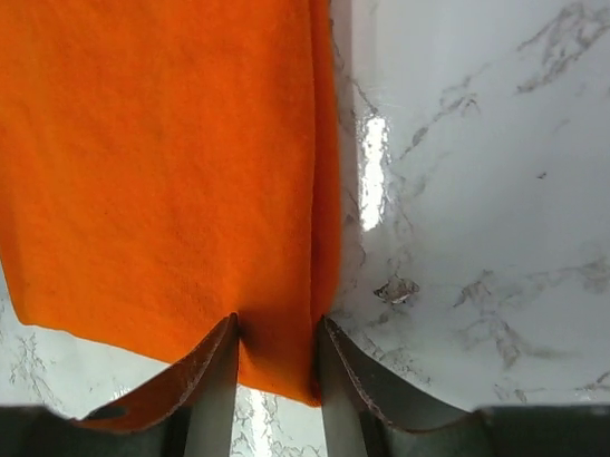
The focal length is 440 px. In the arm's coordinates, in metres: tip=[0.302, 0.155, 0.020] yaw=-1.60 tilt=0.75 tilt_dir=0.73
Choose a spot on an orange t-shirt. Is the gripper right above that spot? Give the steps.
Orange t-shirt: pixel (152, 167)
Spot straight below the gripper: (277, 329)
Gap right in the image ≈ -0.055 m
Gap up in the image ≈ 0.051 m
Image right, in the arm's axes = (cos(yaw), sin(yaw)) = (cos(-1.60), sin(-1.60)) = (-0.029, -1.000)
Image up, in the arm's axes = (-sin(yaw), cos(yaw)) = (1.000, -0.029)
Move = gap right * image right + gap up * image up = -0.055 * (-0.029, -1.000) + 0.051 * (1.000, -0.029) = (0.053, 0.054) m
Goal = tip + move = (0.302, 0.155) + (0.053, 0.054) = (0.355, 0.209) m
Length of the move = sqrt(0.053^2 + 0.054^2) = 0.076 m
Lined up (within 0.02 m)? 0.076 >= 0.02, so no
